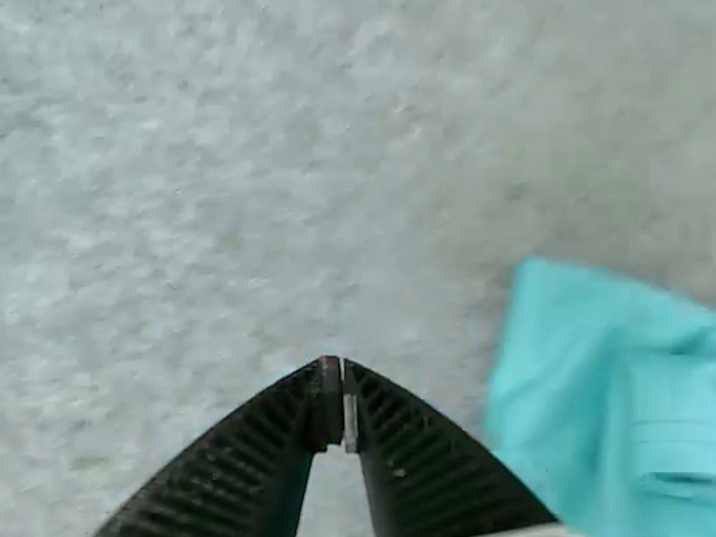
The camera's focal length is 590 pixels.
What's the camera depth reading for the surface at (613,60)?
The range from the camera to the surface at (613,60) is 23.3 centimetres.

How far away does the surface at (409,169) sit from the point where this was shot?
From the lens, the surface at (409,169) is about 22.7 centimetres away.

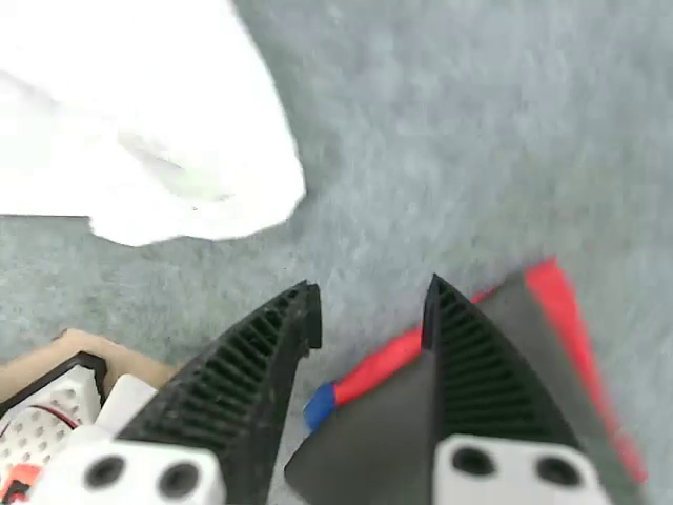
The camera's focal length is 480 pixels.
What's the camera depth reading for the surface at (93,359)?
The range from the camera to the surface at (93,359) is 25.4 centimetres.

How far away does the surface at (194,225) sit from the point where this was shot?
From the lens, the surface at (194,225) is about 23.8 centimetres away.

